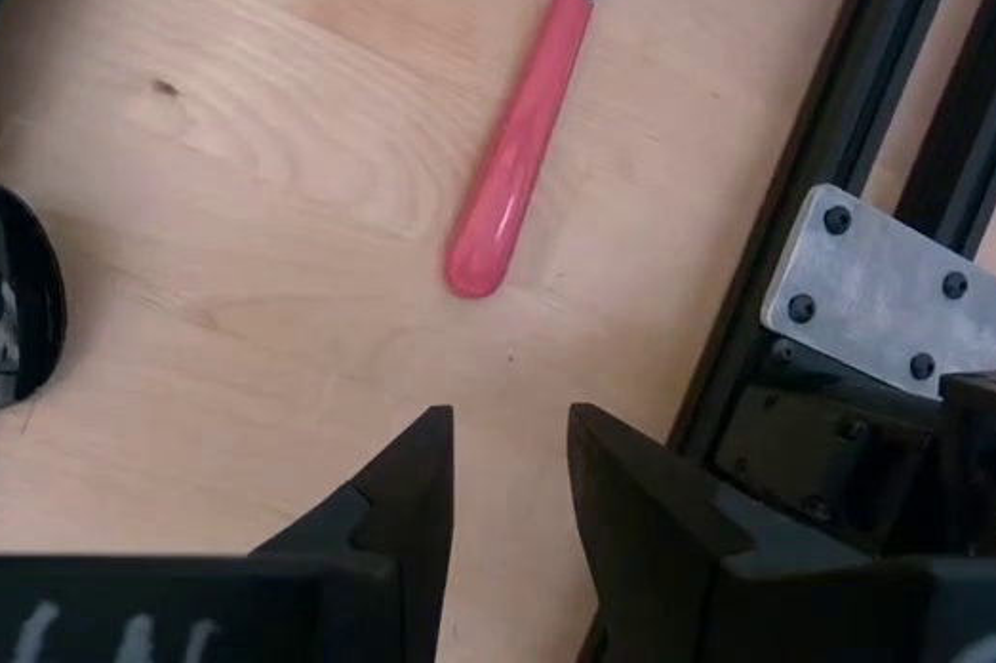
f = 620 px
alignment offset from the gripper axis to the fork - 1 cm right; 4 cm up
